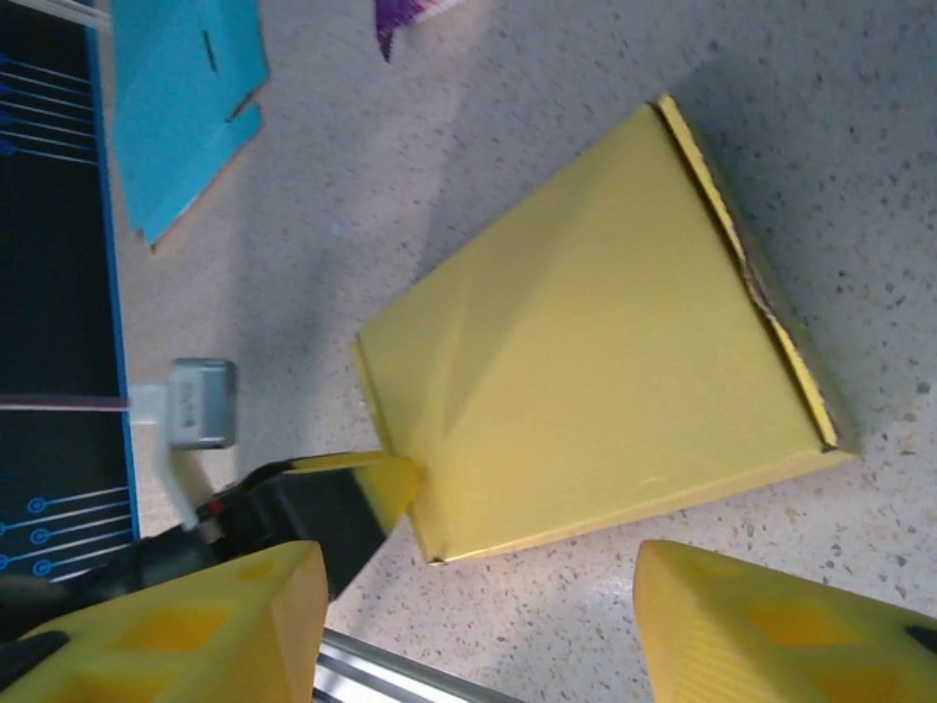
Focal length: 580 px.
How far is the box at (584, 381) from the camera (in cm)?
23.8
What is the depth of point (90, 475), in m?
0.71
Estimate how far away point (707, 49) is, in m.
0.22
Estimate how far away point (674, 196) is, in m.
0.20
